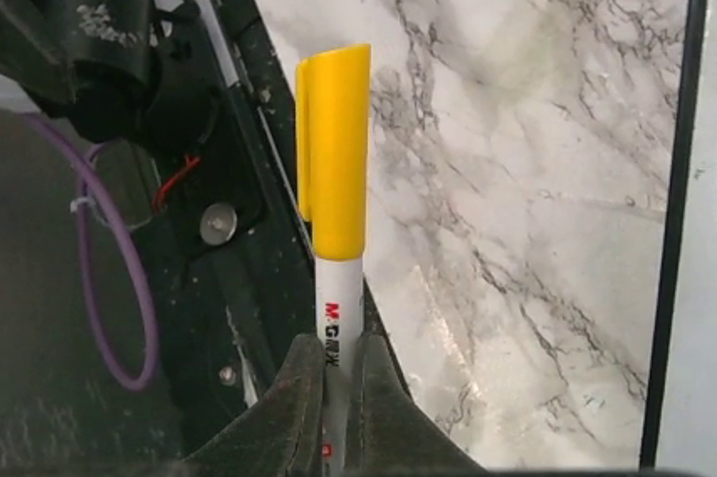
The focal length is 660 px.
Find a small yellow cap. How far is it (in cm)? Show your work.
Pixel: (329, 78)
Opposite edges: (333, 51), (333, 259)
Apparent size = 259 - 51 = 208 px
Actual size ≈ 3.9 cm
Depth = focal length × actual size / apparent size = 660 × 3.9 / 208 = 12.4 cm
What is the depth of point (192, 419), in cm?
42.1
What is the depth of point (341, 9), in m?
0.446
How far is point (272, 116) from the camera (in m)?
0.455
